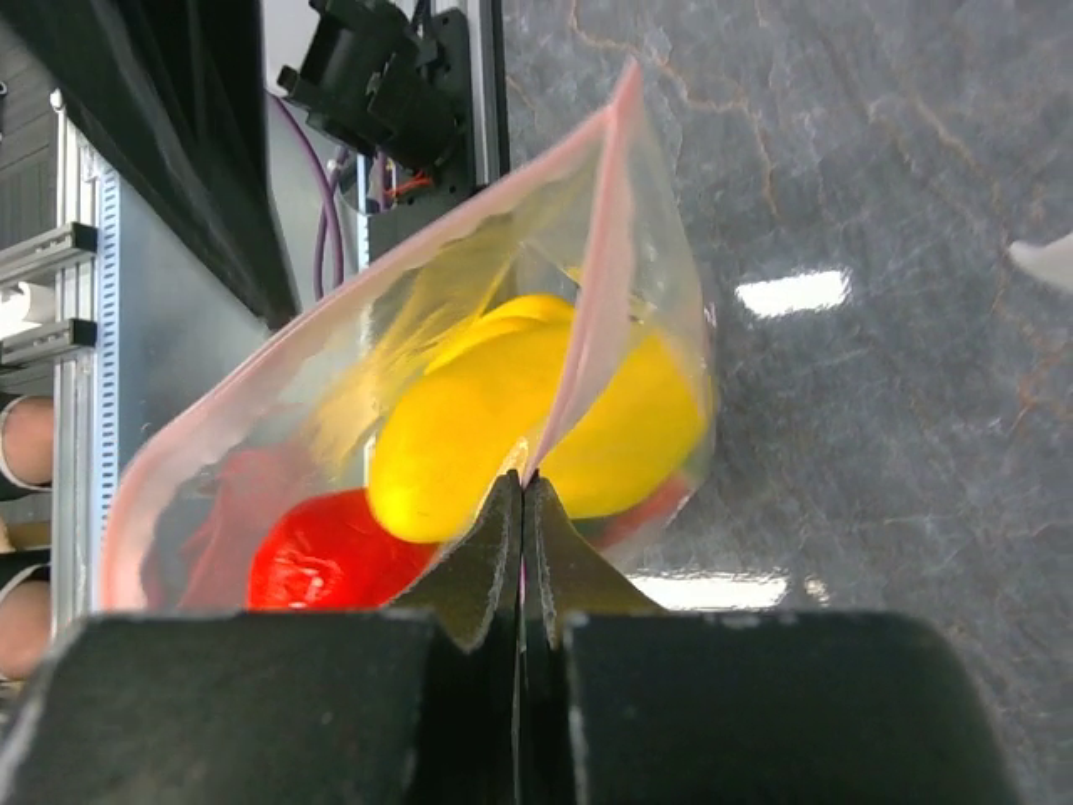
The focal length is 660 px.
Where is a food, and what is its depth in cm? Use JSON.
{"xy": [326, 557], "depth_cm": 20.2}
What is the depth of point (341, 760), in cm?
3.0
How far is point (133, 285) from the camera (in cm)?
69.6
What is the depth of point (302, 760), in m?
0.030
